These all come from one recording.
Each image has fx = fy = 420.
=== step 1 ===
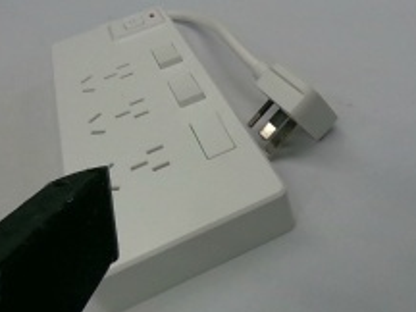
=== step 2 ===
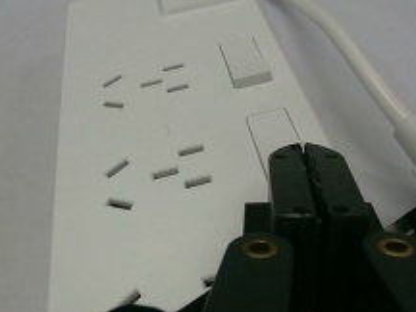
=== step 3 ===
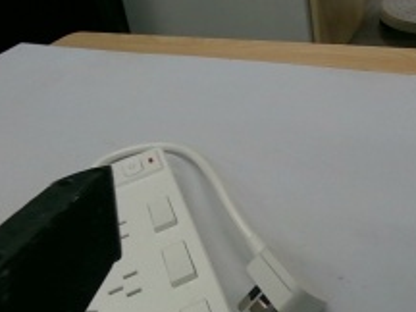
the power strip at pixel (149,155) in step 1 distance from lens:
198 mm
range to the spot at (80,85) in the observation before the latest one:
165 mm
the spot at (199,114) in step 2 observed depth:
142 mm
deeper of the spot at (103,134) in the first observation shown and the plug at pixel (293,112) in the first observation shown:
the spot at (103,134) in the first observation shown
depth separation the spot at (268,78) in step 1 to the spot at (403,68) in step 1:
31 mm
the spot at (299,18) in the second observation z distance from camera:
211 mm
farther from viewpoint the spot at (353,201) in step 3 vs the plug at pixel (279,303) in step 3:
the spot at (353,201) in step 3
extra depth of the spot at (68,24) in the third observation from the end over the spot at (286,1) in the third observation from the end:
66 mm
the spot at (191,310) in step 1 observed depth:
163 mm
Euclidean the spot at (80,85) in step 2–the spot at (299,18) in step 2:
114 mm
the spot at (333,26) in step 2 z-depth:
161 mm
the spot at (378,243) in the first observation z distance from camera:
159 mm
